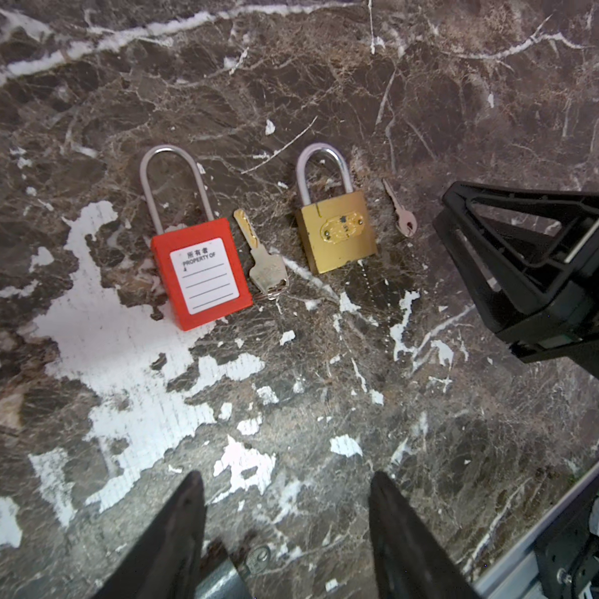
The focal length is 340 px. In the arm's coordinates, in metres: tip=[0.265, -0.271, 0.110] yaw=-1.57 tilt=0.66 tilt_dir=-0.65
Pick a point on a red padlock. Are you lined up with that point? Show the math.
Red padlock: at (202, 275)
Where the gripper would land, going straight down: (202, 405)
Gap right in the picture ~ -0.005 m
Gap up in the picture ~ 0.065 m
Picture right, in the arm's axes = (cos(yaw), sin(yaw)) = (cos(-1.57), sin(-1.57)) = (0.001, -1.000)
Picture up, in the arm's axes = (-sin(yaw), cos(yaw)) = (1.000, 0.001)
Move = gap right * picture right + gap up * picture up = -0.005 * (0.001, -1.000) + 0.065 * (1.000, 0.001) = (0.065, 0.005) m
New position = tip + move = (0.265, -0.271) + (0.065, 0.005) = (0.330, -0.266) m
Length of the move = sqrt(0.065**2 + 0.005**2) = 0.065 m
Lined up (within 0.02 m)? 0.065 >= 0.02, so no
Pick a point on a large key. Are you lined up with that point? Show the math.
Large key: at (261, 253)
Where the gripper would land, going straight down: (202, 405)
Gap right in the picture ~ 0.033 m
Gap up in the picture ~ 0.080 m
Picture right, in the arm's axes = (cos(yaw), sin(yaw)) = (cos(-1.57), sin(-1.57)) = (0.001, -1.000)
Picture up, in the arm's axes = (-sin(yaw), cos(yaw)) = (1.000, 0.001)
Move = gap right * picture right + gap up * picture up = 0.033 * (0.001, -1.000) + 0.080 * (1.000, 0.001) = (0.080, -0.033) m
New position = tip + move = (0.265, -0.271) + (0.080, -0.033) = (0.345, -0.304) m
Length of the move = sqrt(0.080**2 + (-0.033)**2) = 0.087 m
Lined up (within 0.02 m)? 0.087 >= 0.02, so no
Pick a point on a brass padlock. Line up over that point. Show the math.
Brass padlock: at (337, 235)
Where the gripper would land, going straight down: (202, 405)
Gap right in the picture ~ 0.076 m
Gap up in the picture ~ 0.091 m
Picture right, in the arm's axes = (cos(yaw), sin(yaw)) = (cos(-1.57), sin(-1.57)) = (0.001, -1.000)
Picture up, in the arm's axes = (-sin(yaw), cos(yaw)) = (1.000, 0.001)
Move = gap right * picture right + gap up * picture up = 0.076 * (0.001, -1.000) + 0.091 * (1.000, 0.001) = (0.091, -0.076) m
New position = tip + move = (0.265, -0.271) + (0.091, -0.076) = (0.356, -0.347) m
Length of the move = sqrt(0.091**2 + (-0.076)**2) = 0.119 m
Lined up to begin with (within 0.02 m)? 0.119 >= 0.02, so no
